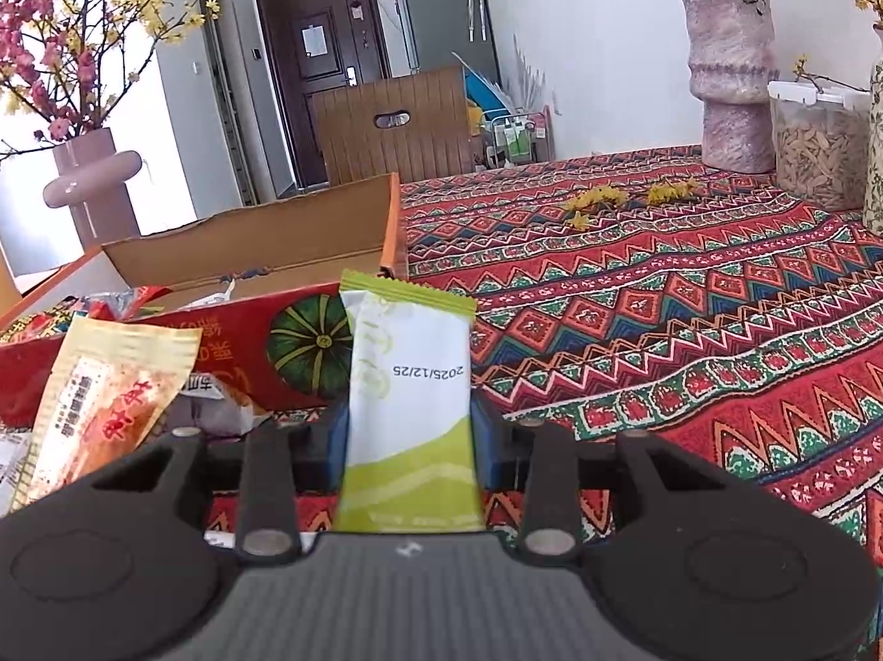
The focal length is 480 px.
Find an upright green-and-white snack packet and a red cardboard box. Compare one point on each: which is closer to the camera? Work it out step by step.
Upright green-and-white snack packet: pixel (408, 397), depth ≈ 11.2 cm
Red cardboard box: pixel (242, 339), depth ≈ 22.4 cm
Compare the depths: 11.2 < 22.4
Closer: upright green-and-white snack packet
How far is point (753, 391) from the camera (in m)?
0.184
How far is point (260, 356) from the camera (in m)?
0.229
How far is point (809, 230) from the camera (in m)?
0.317
